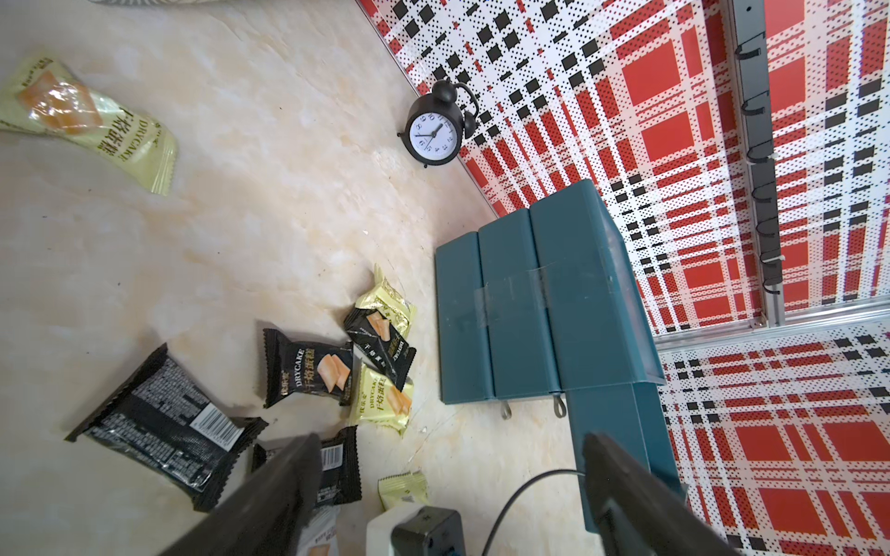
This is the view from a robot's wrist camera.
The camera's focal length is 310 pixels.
[request] With the gripper at the image centre, which of its sides is less likely to bump the yellow packet @ (125, 132), right or left?
[reply] right
[request] If the image were rotated by two quarter turns, would the dark wrapper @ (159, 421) sit on the right or left?
[reply] right
[request] Scanning the image from right to left, would you reach the dark wrapper after or before the gripper?
[reply] after
